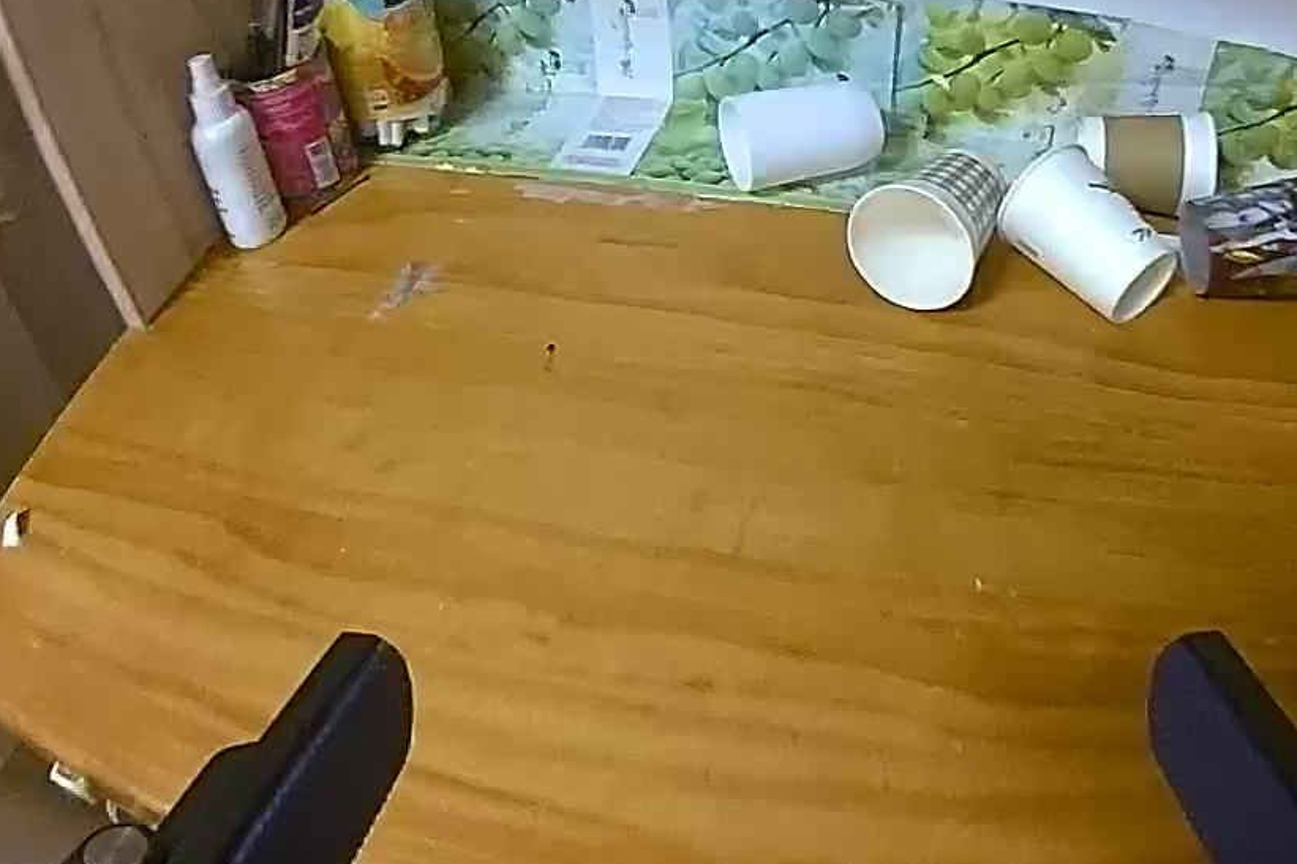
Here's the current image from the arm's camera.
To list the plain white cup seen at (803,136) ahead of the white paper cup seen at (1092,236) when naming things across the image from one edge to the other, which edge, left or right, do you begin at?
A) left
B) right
A) left
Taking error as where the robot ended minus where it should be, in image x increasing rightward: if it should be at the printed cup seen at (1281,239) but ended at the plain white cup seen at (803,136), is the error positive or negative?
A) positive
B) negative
B) negative
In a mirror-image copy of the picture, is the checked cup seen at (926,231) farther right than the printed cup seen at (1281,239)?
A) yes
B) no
A) yes
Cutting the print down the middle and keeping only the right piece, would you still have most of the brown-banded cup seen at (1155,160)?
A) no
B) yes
B) yes
